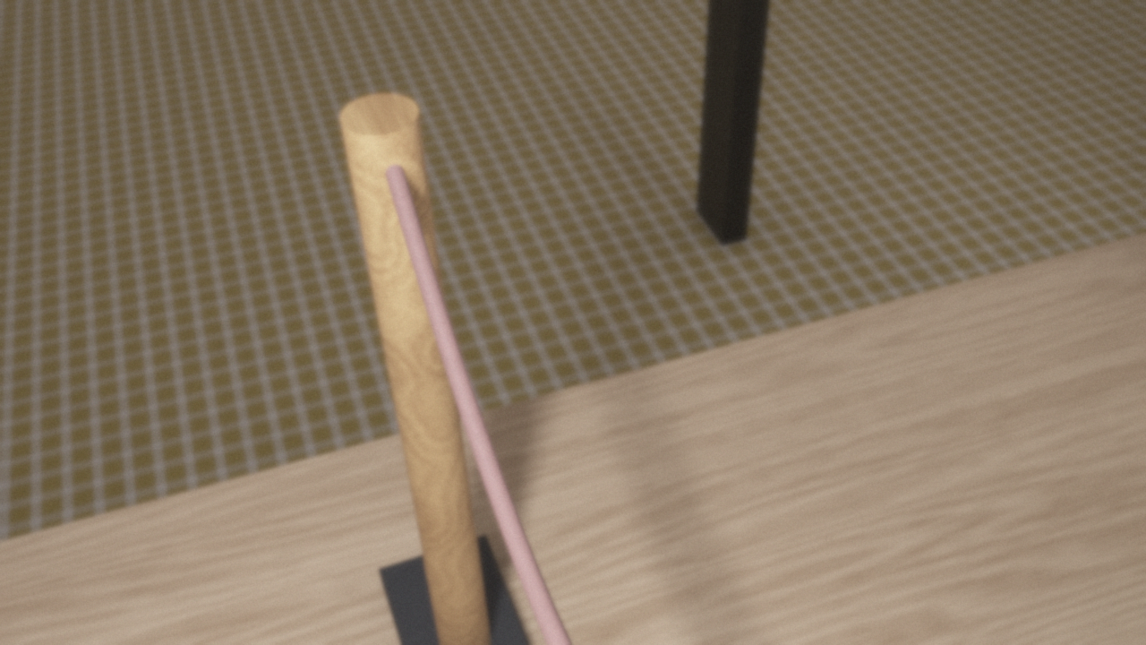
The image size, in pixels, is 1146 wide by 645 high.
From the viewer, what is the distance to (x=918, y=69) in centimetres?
231.3

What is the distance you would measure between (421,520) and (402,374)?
0.080 meters

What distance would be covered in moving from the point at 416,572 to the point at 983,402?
32.1cm

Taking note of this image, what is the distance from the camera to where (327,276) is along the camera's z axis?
1.867 metres

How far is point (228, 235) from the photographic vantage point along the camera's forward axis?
195.8 centimetres

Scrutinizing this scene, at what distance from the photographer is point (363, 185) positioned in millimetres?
324

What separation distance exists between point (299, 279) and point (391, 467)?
4.339 feet

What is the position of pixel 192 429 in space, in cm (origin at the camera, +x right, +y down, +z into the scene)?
(-54.6, 15.3, 161.9)

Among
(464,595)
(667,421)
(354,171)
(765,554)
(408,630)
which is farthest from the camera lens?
(667,421)

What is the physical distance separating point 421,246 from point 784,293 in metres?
1.540

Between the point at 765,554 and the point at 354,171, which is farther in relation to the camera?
the point at 765,554

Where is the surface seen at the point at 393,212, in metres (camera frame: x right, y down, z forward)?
(-0.052, -0.032, 0.329)

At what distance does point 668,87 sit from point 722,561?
184.0cm

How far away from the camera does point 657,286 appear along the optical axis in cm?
182.7

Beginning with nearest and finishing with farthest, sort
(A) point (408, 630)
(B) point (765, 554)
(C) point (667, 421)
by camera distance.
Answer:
(A) point (408, 630) < (B) point (765, 554) < (C) point (667, 421)

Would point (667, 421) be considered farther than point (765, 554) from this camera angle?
Yes

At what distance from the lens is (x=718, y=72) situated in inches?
68.19

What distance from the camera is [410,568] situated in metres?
0.531

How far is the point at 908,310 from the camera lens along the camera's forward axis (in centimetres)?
67.8

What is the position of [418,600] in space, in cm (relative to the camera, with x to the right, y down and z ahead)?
(-7.1, 12.7, 51.7)

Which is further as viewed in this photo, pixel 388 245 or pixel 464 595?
pixel 464 595

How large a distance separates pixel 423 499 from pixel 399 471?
18.0cm

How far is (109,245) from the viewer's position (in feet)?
6.377
